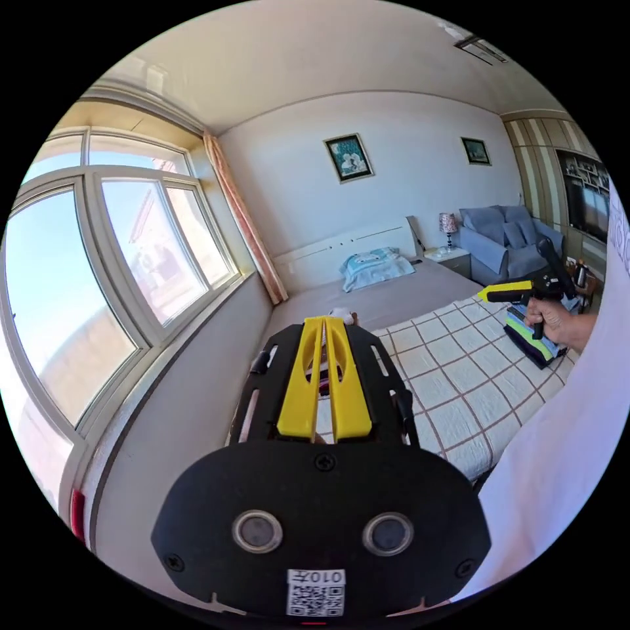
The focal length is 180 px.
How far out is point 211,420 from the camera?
1010mm

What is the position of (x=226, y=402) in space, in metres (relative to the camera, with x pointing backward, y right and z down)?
(-1.208, -0.675, 0.606)

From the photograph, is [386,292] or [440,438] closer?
[440,438]

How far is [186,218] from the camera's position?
163.7cm

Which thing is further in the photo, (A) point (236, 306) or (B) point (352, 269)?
(B) point (352, 269)

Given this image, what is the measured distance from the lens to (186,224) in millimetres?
1630

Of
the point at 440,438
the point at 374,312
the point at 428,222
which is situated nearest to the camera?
the point at 440,438

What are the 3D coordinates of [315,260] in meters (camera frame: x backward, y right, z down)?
(-2.726, -0.021, -0.927)

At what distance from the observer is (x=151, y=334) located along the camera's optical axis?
0.997 meters

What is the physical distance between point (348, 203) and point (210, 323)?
2.392 metres

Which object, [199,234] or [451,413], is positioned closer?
[451,413]

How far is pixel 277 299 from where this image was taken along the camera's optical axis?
8.609 feet

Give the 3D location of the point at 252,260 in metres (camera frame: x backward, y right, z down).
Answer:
(-2.366, -0.876, -0.844)

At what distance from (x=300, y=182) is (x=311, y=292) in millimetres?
1641

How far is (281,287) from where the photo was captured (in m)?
2.615

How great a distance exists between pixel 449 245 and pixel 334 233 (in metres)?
1.951

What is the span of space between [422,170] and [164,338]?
150.66 inches

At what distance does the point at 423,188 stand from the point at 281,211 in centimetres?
223.7

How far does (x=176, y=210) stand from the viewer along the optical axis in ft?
4.800

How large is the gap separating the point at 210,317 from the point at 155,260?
77.3 cm

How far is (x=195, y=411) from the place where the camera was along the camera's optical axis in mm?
924

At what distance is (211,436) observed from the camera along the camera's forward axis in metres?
0.950

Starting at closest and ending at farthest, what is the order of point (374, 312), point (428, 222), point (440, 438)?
point (440, 438)
point (374, 312)
point (428, 222)
